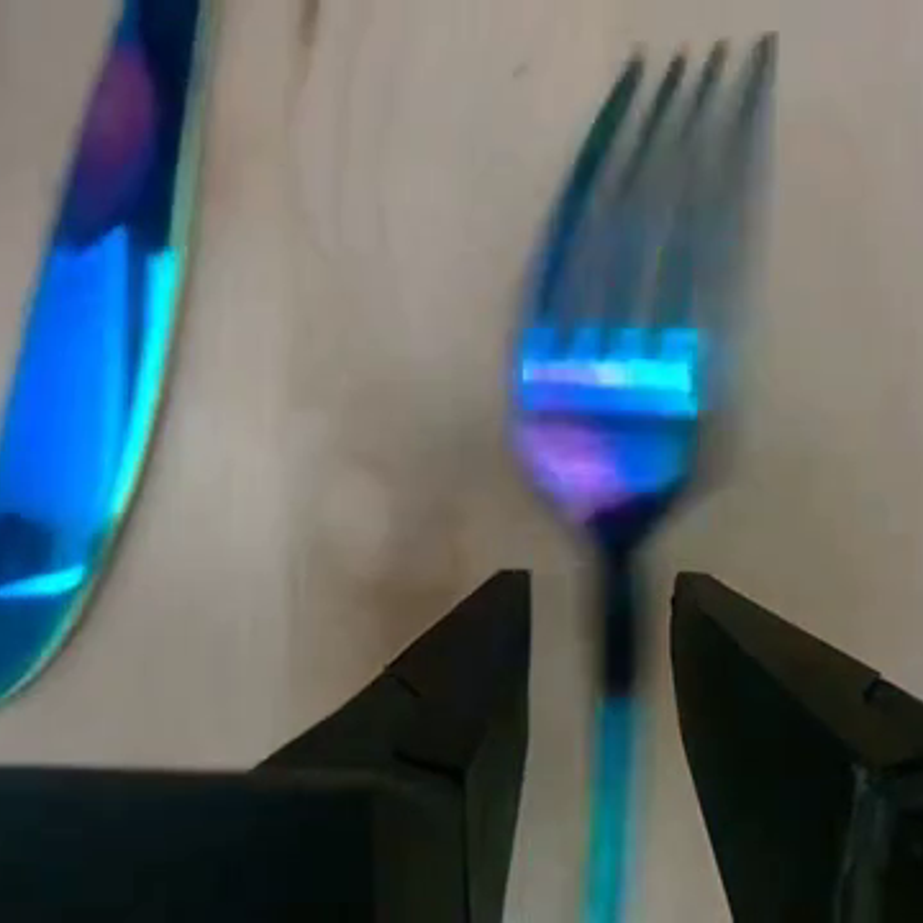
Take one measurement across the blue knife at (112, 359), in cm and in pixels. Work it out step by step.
Physical size ≈ 2.2 cm
Opposite edges: (21, 338), (168, 373)
Apparent size = sqrt((168 - 21)^2 + (373 - 338)^2) = 151 px
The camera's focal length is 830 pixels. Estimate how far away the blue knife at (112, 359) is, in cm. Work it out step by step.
Distance = focal length * physical size / apparent size = 830 * 2.2 / 151 = 12.1 cm
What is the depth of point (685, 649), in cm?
9.7
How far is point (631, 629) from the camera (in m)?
0.123
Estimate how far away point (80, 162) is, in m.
0.119
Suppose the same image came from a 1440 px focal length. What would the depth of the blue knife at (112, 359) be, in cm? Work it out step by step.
Distance = focal length * physical size / apparent size = 1440 * 2.2 / 151 = 21.0 cm
